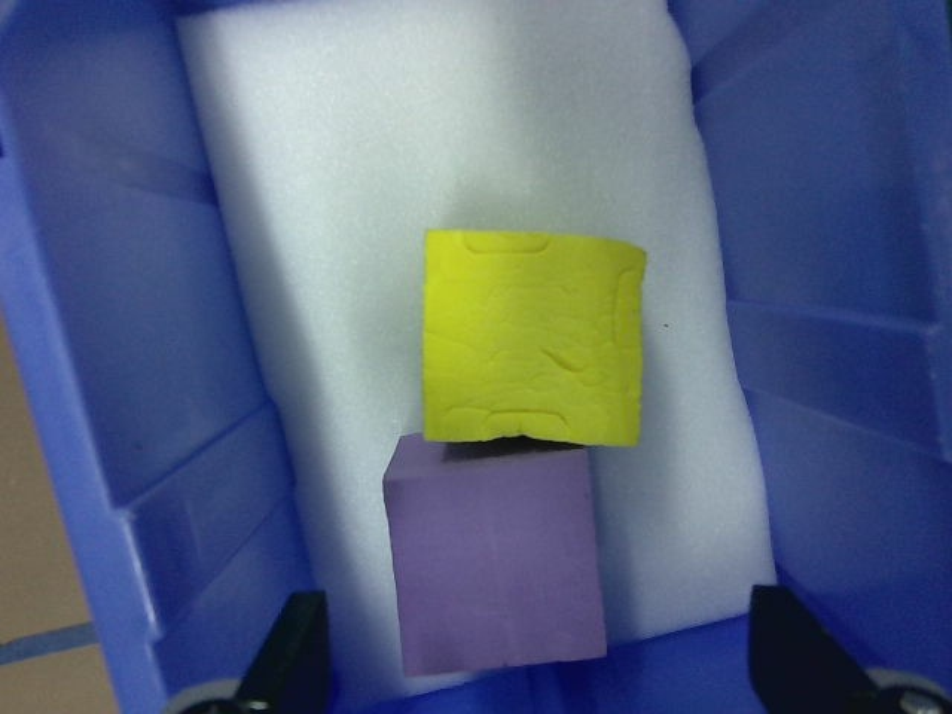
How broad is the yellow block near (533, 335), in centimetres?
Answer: 6.0 centimetres
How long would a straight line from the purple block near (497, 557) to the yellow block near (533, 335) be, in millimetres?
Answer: 62 millimetres
